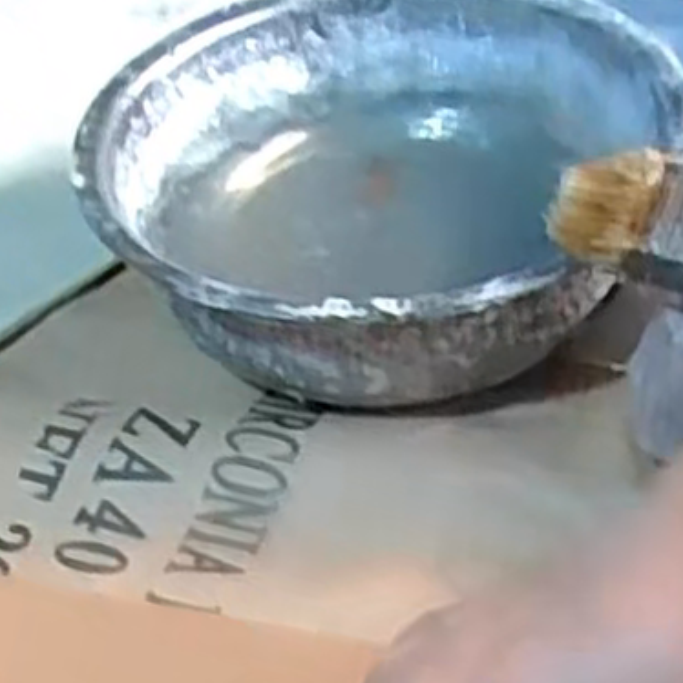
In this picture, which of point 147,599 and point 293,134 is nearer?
point 147,599

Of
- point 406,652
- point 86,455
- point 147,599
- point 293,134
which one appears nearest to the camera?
point 406,652

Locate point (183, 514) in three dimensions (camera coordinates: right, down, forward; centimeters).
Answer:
(-5.3, 5.8, 46.1)

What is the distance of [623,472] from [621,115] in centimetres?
15.5

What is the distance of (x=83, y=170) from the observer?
0.49 m

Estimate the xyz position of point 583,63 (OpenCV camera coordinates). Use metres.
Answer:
(0.098, -0.113, 0.546)

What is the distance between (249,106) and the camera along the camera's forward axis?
0.58m

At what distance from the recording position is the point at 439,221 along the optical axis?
0.52 metres

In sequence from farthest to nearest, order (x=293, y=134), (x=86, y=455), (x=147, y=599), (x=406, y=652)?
(x=293, y=134) → (x=86, y=455) → (x=147, y=599) → (x=406, y=652)

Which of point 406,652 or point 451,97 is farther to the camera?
point 451,97

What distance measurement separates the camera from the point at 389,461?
462mm

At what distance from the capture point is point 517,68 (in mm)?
566

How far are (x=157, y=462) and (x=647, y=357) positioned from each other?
17.1 centimetres

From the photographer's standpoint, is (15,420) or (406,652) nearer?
(406,652)

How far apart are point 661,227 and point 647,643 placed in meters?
0.16

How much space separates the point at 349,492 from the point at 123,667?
0.09 m

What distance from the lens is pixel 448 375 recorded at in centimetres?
45.3

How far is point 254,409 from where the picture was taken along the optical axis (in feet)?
1.59

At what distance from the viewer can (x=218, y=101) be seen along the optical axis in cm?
57.0

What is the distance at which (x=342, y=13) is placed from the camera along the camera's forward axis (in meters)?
0.58

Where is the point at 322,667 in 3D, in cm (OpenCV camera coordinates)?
(-0.6, 9.7, 40.6)

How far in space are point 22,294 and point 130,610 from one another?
0.17 meters

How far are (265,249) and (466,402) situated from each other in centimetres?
9.5
